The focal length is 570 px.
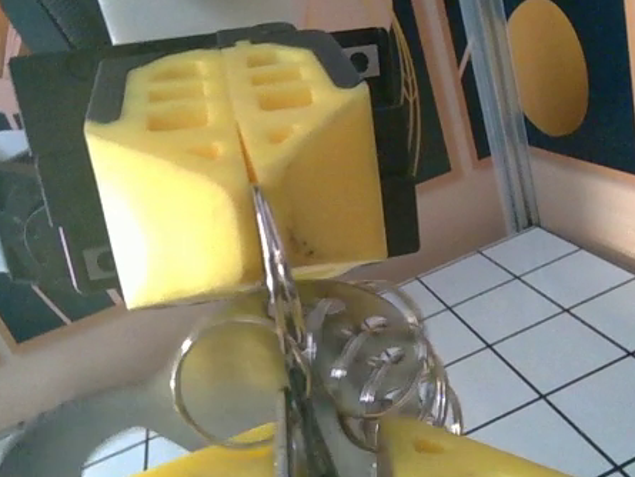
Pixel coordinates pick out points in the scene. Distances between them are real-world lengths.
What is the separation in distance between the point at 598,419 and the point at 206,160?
0.511 metres

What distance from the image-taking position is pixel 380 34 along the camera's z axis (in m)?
0.165

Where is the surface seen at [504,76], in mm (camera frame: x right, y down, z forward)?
(263, -228, 787)

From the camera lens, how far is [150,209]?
8.9 centimetres

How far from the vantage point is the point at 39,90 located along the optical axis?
13.8cm

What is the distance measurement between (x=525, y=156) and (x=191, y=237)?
822mm

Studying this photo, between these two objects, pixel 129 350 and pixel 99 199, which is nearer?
pixel 99 199

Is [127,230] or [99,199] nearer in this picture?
[127,230]

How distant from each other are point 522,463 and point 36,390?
84.7 cm

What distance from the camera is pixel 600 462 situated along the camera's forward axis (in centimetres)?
45.0

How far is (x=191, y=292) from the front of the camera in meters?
0.089

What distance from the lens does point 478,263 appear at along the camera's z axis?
78.9 cm

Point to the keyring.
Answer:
[268,250]

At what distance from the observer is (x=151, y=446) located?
658 millimetres

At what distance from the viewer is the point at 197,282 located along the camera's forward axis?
0.088m

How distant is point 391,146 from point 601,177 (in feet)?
2.033

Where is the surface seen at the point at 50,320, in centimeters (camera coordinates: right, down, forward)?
(-35.9, 11.0, 76.2)

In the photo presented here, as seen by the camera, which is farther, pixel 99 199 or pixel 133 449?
pixel 133 449
